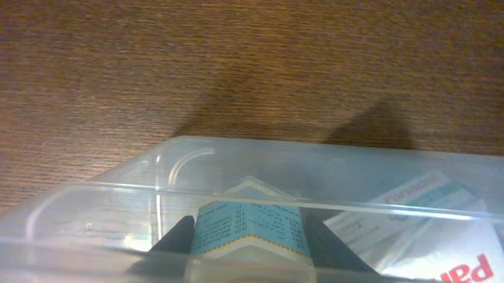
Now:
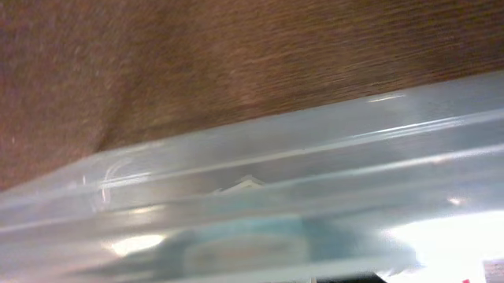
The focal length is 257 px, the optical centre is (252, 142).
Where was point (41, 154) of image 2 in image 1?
[118, 119]
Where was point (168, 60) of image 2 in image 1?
[285, 65]
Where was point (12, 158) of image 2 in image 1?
[87, 115]
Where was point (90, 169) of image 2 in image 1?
[165, 147]
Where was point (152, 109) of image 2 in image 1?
[251, 106]
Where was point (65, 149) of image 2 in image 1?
[146, 121]
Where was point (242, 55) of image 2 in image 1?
[360, 81]
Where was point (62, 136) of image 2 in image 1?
[147, 107]
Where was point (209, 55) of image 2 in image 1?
[328, 71]
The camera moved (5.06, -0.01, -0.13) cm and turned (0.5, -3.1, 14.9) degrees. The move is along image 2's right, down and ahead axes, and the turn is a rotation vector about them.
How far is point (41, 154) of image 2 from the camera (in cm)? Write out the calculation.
Same point in image 1: (118, 119)
Lens distortion: small
Corrected for the turn = (118, 119) rotated by (-0.5, 3.1, -14.9) degrees = (134, 154)
Parallax in x = 134 - 41 = 93 px
Pixels from centre = 134 - 252 = -118 px
Depth = (focal length × move right - pixels from centre × move ahead) / parallax = (257 × 5.06 - (-118) × (-0.13)) / 93 = (1300.42 - 15.34) / 93 = 1285.08 / 93 = 13.8 cm
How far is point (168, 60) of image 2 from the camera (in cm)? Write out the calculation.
Same point in image 1: (285, 65)
Lens distortion: small
Corrected for the turn = (285, 65) rotated by (-0.5, 3.1, -14.9) degrees = (278, 59)
Parallax in x = 278 - 168 = 110 px
Pixels from centre = 278 - 252 = 26 px
Depth = (focal length × move right - pixels from centre × move ahead) / parallax = (257 × 5.06 - 26 × (-0.13)) / 110 = (1300.42 - (-3.38)) / 110 = 1303.8 / 110 = 11.9 cm
